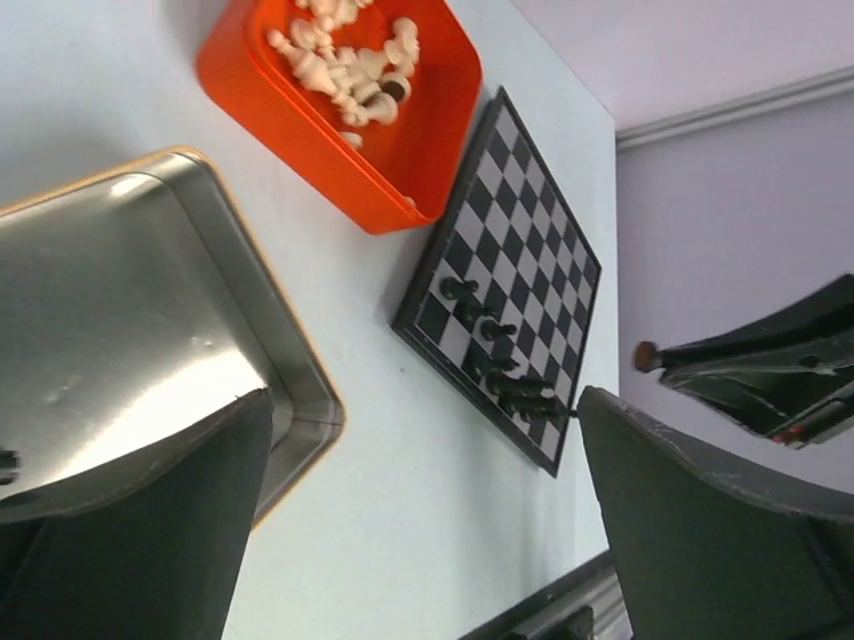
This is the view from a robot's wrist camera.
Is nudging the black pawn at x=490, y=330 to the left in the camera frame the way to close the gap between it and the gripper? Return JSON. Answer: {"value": "yes"}
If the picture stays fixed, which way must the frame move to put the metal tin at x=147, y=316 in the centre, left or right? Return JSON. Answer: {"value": "left"}
